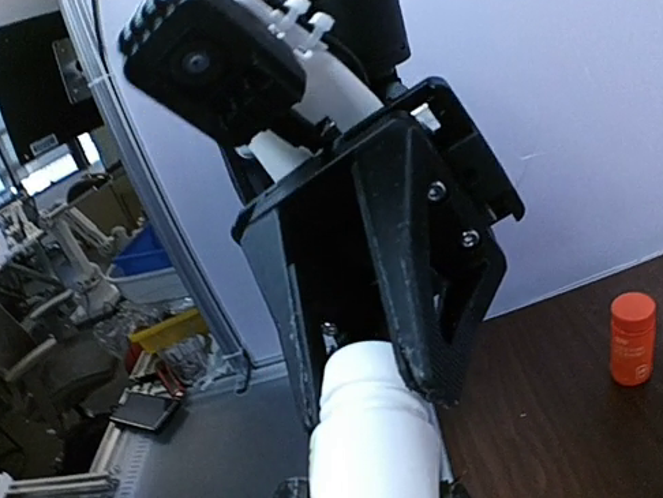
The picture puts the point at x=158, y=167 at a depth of 63.7 cm.
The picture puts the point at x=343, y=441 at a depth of 8.5 cm.
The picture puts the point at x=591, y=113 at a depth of 60.0 cm.
